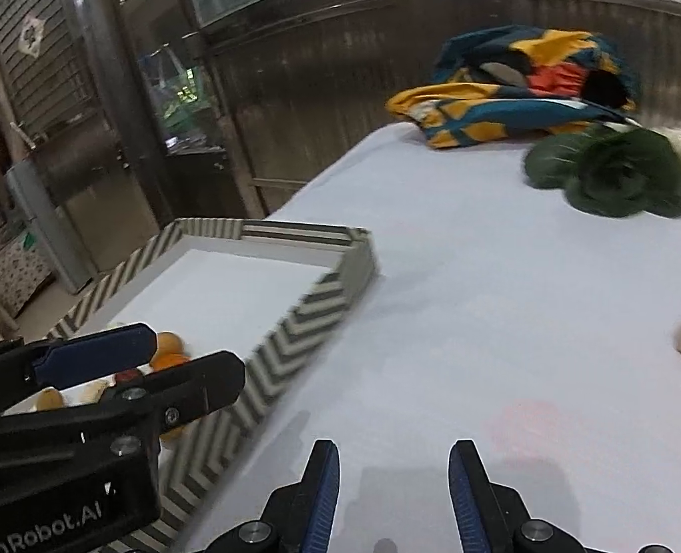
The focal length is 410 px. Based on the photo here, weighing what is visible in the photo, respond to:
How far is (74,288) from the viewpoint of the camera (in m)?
2.421

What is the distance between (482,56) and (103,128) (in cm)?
174.3

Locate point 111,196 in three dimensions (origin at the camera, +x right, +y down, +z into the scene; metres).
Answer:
(-1.175, -0.456, 1.863)

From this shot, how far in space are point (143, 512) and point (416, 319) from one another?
0.198 meters

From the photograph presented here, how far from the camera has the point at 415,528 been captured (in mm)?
142

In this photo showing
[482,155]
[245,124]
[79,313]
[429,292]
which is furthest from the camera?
[245,124]

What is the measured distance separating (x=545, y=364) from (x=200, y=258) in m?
0.315

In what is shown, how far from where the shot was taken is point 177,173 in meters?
1.803

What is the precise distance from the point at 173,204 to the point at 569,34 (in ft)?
6.064

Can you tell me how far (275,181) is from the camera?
1.166m

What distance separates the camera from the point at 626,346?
0.604 feet

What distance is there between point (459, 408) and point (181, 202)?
1987 millimetres

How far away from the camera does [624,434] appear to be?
14.6 centimetres

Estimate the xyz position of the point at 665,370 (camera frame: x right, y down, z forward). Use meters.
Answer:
(0.171, 0.043, 0.164)

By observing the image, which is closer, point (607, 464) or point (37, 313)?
point (607, 464)

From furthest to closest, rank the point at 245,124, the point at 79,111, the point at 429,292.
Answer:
the point at 79,111 > the point at 245,124 > the point at 429,292

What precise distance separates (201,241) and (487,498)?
36.4cm

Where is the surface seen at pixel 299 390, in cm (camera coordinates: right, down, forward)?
(-2.3, 6.2, 22.0)

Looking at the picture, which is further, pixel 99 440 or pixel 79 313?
pixel 79 313

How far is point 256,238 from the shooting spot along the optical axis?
0.340m

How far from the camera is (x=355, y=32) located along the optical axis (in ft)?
2.315

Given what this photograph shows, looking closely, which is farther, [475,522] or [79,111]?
[79,111]

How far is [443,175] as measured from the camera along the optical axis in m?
0.408
